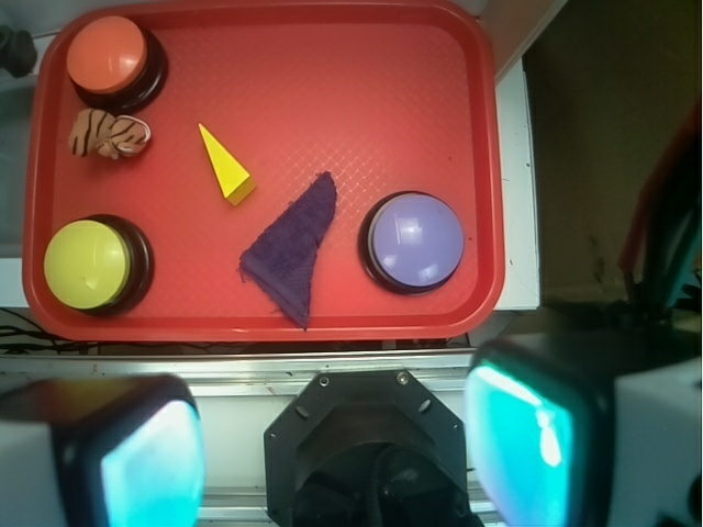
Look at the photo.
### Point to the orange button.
107,59

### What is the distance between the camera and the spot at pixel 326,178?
304 millimeters.

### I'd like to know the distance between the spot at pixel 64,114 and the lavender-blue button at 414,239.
327 millimeters.

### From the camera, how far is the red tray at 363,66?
316 millimeters.

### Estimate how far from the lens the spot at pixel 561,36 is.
310 millimeters.

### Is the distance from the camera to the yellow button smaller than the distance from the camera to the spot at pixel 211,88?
Yes.

